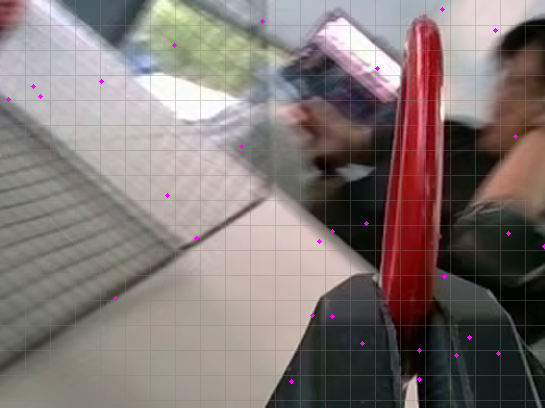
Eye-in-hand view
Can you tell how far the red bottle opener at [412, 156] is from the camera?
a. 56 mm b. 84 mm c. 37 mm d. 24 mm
b
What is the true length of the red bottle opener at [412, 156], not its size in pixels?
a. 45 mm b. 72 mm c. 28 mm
a
